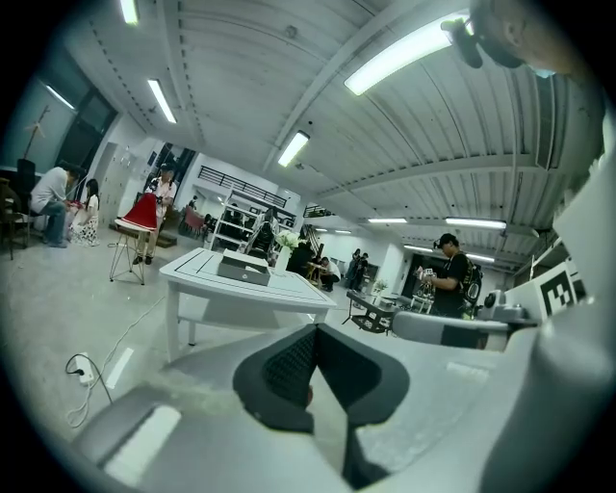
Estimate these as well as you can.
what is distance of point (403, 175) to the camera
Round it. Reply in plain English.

The z-distance from the camera to point (403, 175) is 2.1m.

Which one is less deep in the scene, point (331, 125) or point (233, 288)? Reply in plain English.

Of point (331, 125) and point (233, 288), the shallower in depth is point (233, 288).

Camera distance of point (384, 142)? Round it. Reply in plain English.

Measured from the camera, point (384, 142) is 1.8m away.

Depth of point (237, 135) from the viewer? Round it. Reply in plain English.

The camera sees point (237, 135) at a depth of 2.5m.

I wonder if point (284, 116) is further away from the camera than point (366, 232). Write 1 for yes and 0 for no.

0

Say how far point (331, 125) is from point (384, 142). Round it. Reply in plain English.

Point (331, 125) and point (384, 142) are 0.8m apart.

